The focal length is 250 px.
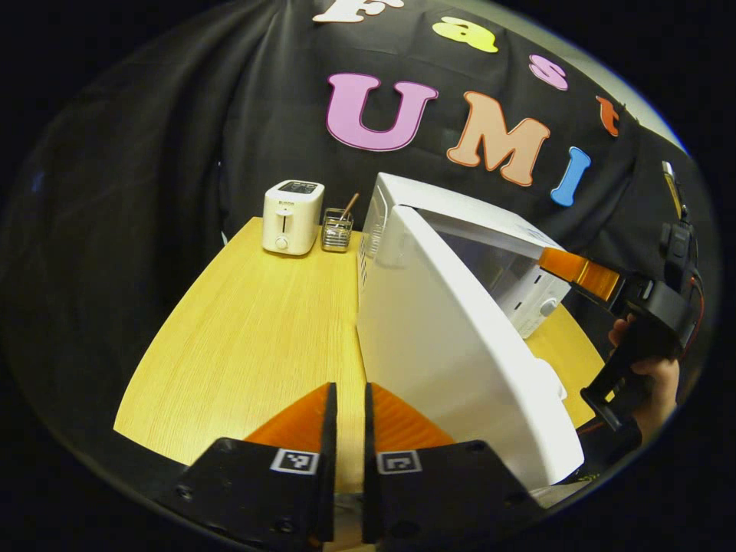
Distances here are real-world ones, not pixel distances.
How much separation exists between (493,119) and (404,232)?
67.9 cm

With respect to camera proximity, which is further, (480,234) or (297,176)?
(297,176)

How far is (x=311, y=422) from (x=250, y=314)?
33.0cm

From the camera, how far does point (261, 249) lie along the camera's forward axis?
551 millimetres

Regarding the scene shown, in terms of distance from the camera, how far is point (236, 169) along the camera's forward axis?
0.61 metres

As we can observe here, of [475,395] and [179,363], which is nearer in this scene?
[475,395]

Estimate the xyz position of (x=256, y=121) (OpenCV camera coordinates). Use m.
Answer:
(-0.326, -0.535, 0.542)

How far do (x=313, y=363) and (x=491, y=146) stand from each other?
32.21 inches

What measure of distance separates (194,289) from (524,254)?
58.8 cm

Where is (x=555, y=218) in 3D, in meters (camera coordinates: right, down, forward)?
(0.740, -0.256, 0.729)

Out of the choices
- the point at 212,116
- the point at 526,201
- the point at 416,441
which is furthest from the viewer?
the point at 526,201

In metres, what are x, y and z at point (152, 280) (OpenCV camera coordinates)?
(-0.515, 0.010, 0.420)

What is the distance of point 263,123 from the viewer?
55.5 centimetres

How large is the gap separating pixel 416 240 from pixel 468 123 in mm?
648

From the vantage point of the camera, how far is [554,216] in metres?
0.73

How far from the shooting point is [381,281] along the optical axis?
31.4cm

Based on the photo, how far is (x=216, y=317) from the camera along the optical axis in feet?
1.11

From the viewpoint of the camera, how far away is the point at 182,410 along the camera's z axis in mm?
191

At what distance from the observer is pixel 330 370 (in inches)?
12.84

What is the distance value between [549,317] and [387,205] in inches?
26.51

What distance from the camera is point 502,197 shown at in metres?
0.71

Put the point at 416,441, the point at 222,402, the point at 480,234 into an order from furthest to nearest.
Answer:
1. the point at 480,234
2. the point at 222,402
3. the point at 416,441

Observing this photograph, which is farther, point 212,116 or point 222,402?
point 212,116
